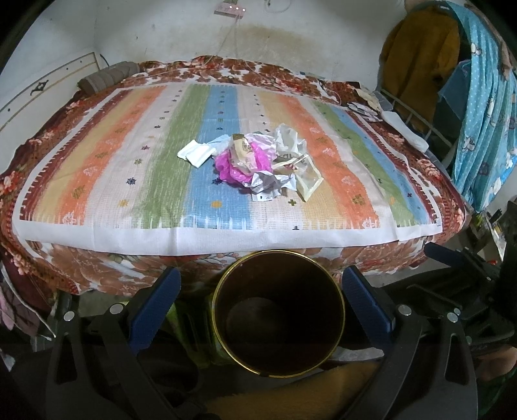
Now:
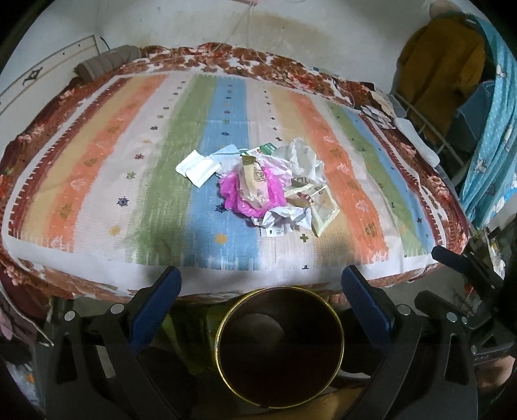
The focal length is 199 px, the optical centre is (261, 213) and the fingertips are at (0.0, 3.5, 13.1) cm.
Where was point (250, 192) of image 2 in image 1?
[239, 159]
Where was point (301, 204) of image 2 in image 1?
[287, 173]
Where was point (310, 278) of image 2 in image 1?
[302, 241]
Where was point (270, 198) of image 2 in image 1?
[257, 166]
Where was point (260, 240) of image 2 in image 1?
[251, 204]
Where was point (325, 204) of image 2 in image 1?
[310, 175]
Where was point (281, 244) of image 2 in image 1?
[270, 207]
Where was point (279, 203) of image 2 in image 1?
[266, 169]
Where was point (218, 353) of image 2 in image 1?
[216, 314]
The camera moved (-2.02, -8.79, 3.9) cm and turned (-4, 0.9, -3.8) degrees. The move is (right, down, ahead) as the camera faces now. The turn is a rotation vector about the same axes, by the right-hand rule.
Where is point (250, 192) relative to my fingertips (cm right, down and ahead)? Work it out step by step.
Same point in image 1: (239, 159)
Lens distortion: small
Without the rotation = (239, 159) rotated by (4, -0.9, 3.8) degrees = (239, 142)
Shift in y = 142 − 192 = -50 px
Pixels from centre = 142 − 213 = -71 px
Depth = (focal length × move down − pixels from centre × move ahead) ÷ shift = (199 × (-8.79) − (-71) × 3.9) ÷ (-50) = (-1749.21 − (-276.9)) ÷ (-50) = -1472.31 ÷ (-50) = 29.4 cm
Right of the camera = (x − centre x) × depth ÷ focal length = (250 − 261) × 29.4 ÷ 199 = -1.6 cm
Down from the camera = (y − centre y) × depth ÷ focal length = (192 − 213) × 29.4 ÷ 199 = -3.1 cm
Offset = (right, down, depth) − fingertips = (-1.6, -3.1, 29.4) − (0.0, 3.5, 13.1) = (-1.6, -6.6, 16.3) cm
Between the fingers? no
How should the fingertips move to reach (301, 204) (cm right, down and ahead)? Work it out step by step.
Same point in image 1: (287, 173)
Lens distortion: small
Without the rotation = (287, 173) rotated by (4, -0.9, 3.8) degrees = (287, 160)
Shift in y = 160 − 204 = -44 px
Pixels from centre = 160 − 213 = -53 px
Depth = (focal length × move down − pixels from centre × move ahead) ÷ shift = (199 × (-8.79) − (-53) × 3.9) ÷ (-44) = (-1749.21 − (-206.7)) ÷ (-44) = -1542.51 ÷ (-44) = 35.1 cm
Right of the camera ≈ 7.2 cm
Down from the camera ≈ -1.6 cm
Offset = (right, down, depth) − fingertips = (7.2, -1.6, 35.1) − (0.0, 3.5, 13.1) = (7.2, -5.1, 22.0) cm
Between the fingers? no
